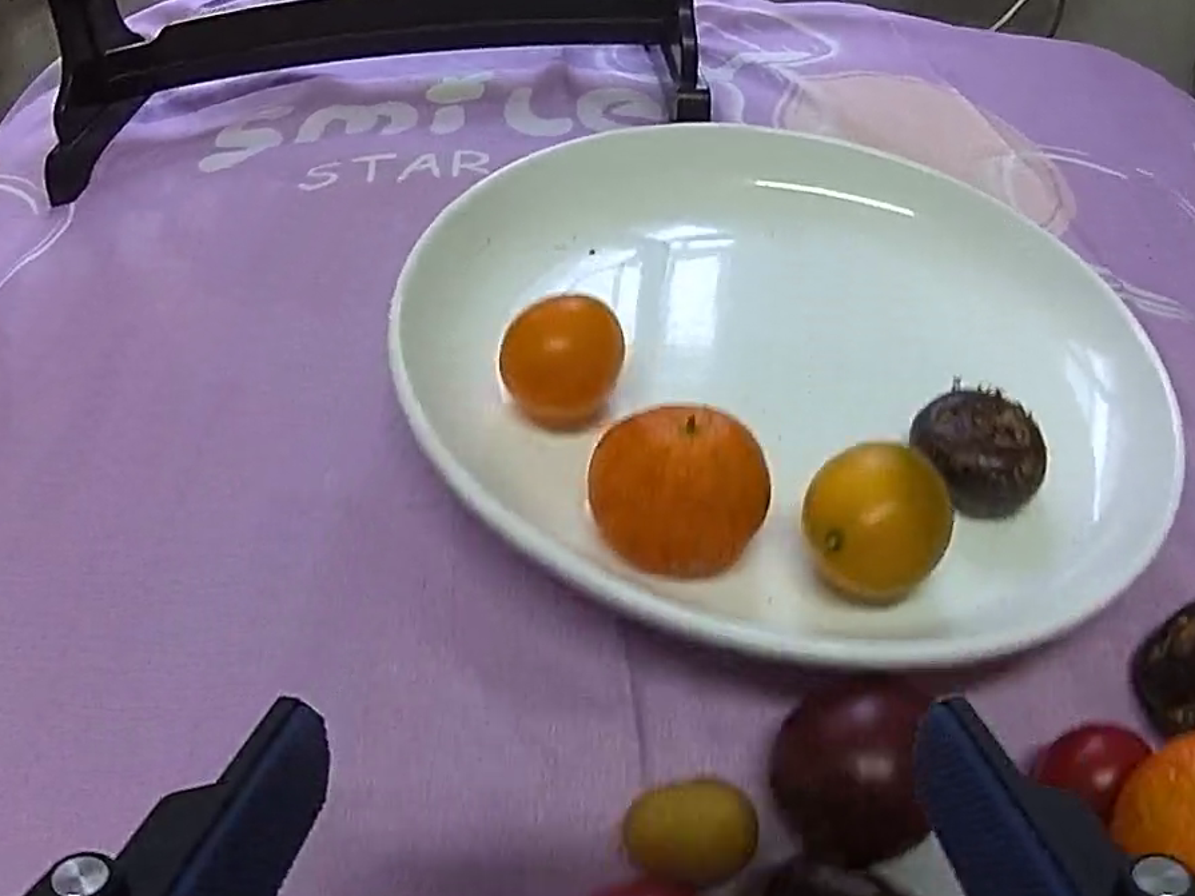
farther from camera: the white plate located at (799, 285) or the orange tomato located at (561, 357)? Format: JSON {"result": "white plate"}
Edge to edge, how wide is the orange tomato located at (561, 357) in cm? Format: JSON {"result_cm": 3.4}
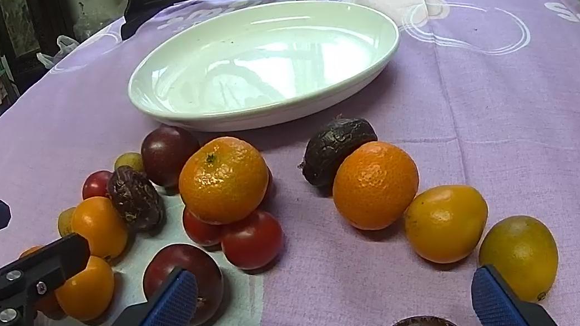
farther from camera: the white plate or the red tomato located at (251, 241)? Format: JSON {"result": "white plate"}
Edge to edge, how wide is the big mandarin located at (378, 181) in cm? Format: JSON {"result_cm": 4.4}
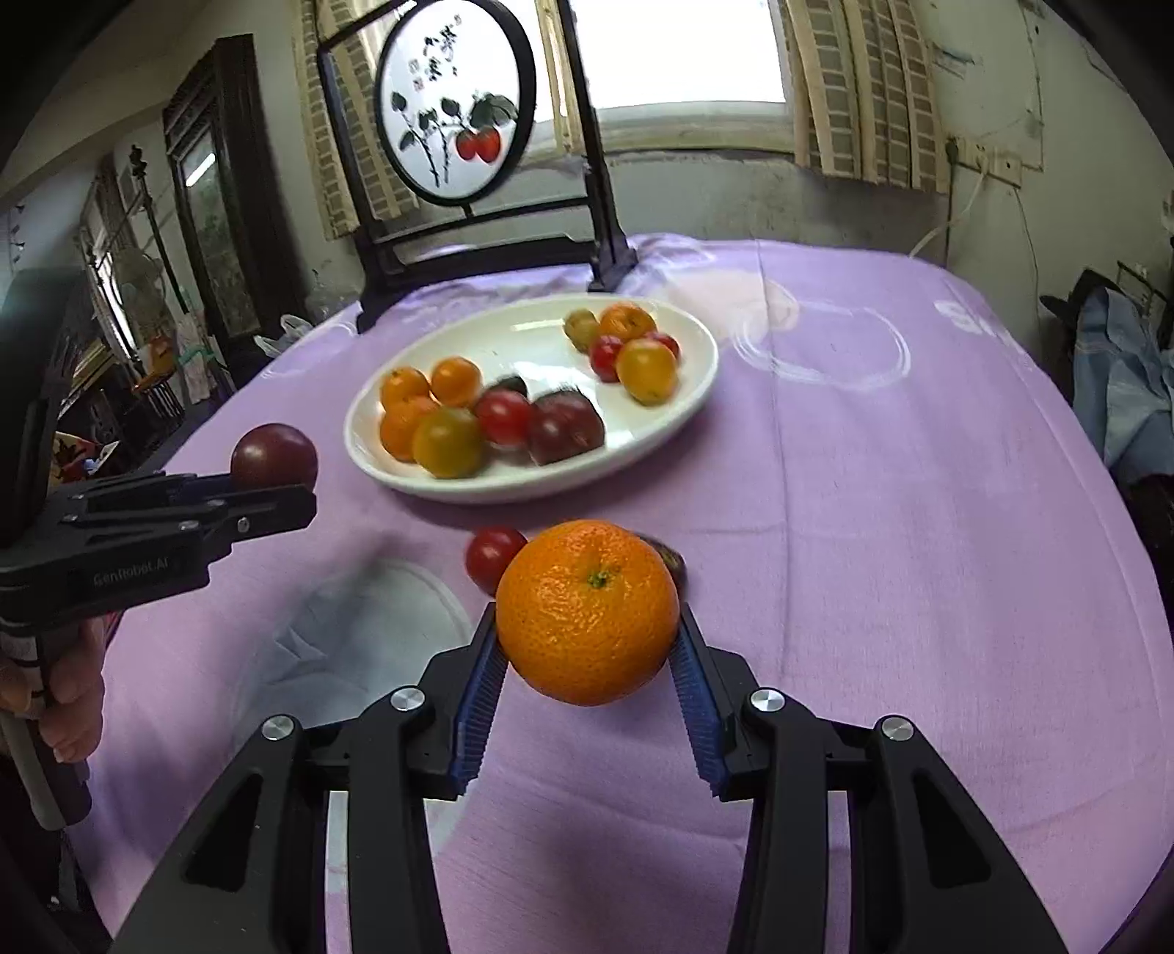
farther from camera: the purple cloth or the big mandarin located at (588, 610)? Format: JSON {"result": "purple cloth"}
